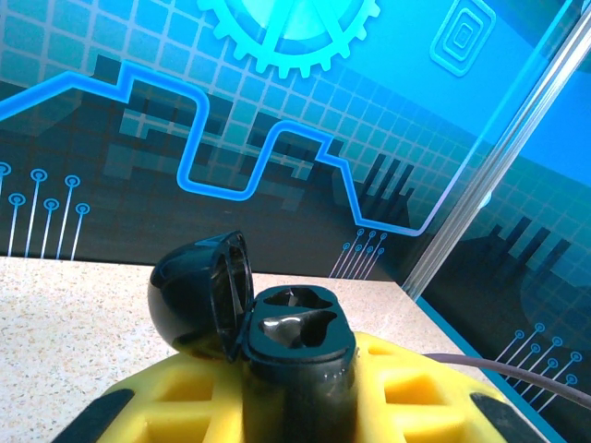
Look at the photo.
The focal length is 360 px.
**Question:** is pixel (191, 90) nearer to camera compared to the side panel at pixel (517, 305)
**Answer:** yes

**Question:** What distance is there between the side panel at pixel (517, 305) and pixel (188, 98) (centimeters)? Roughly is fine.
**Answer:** They're about 76 cm apart.

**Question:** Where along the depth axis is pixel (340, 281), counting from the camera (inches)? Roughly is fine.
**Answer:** Its depth is about 32 in.

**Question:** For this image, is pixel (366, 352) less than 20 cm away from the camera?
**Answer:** yes

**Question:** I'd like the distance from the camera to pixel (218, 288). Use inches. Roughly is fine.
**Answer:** Looks like 3 in.

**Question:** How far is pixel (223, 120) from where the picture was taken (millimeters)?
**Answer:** Roughly 523 mm.

